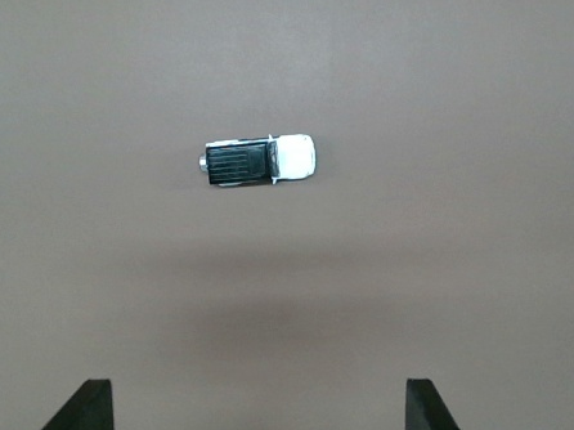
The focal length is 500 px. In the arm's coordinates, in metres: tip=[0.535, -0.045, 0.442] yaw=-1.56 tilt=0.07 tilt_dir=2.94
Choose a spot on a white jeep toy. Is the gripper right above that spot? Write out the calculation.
White jeep toy: at (258, 160)
Spot straight below the gripper: (289, 193)
Gap right in the picture ≈ -0.035 m
Gap up in the picture ≈ 0.043 m
Picture right, in the arm's axes = (cos(yaw), sin(yaw)) = (cos(-1.56), sin(-1.56)) = (0.011, -1.000)
Picture up, in the arm's axes = (-sin(yaw), cos(yaw)) = (1.000, 0.011)
Move = gap right × picture right + gap up × picture up = -0.035 × (0.011, -1.000) + 0.043 × (1.000, 0.011) = (0.043, 0.035) m
Target = tip + move = (0.535, -0.045) + (0.043, 0.035) = (0.578, -0.010) m
Distance to move = √(0.043² + 0.035²) = 0.055 m
Lined up (within 0.02 m)? 0.055 ≥ 0.02, so no
